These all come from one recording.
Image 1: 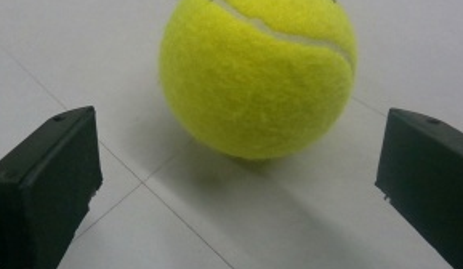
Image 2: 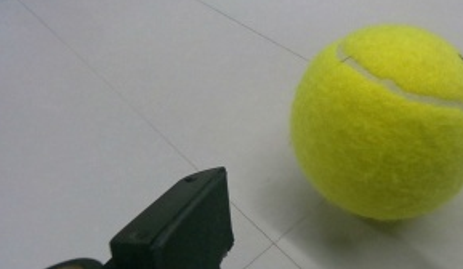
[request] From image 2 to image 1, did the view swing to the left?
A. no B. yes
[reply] A
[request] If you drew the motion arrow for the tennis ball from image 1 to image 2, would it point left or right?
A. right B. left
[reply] A
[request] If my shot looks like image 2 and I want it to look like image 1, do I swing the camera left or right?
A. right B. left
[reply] A
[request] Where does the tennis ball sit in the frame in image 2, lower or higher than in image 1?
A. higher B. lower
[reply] B
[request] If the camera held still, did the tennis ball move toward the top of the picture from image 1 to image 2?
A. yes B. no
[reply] B
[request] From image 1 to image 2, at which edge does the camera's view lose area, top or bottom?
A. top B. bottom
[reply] B
